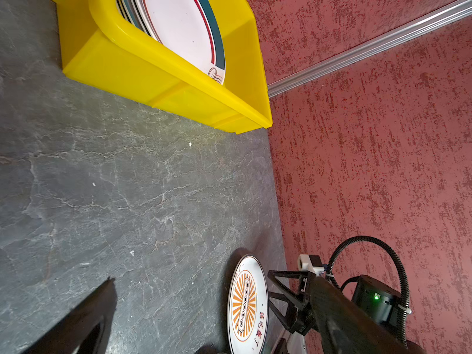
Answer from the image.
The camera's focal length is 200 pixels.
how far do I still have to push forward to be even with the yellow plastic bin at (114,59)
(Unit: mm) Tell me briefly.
130 millimetres along the approach axis.
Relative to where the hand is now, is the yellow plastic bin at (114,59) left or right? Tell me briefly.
The yellow plastic bin at (114,59)? left.
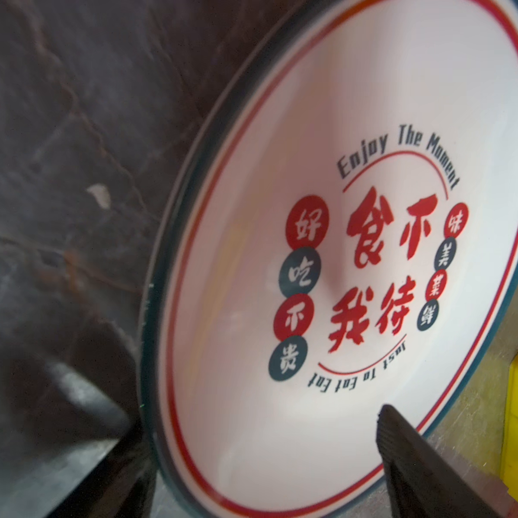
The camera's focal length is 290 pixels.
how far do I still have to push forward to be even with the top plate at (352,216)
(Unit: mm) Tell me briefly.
40 millimetres along the approach axis.
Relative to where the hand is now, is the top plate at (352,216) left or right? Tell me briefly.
The top plate at (352,216)? right.
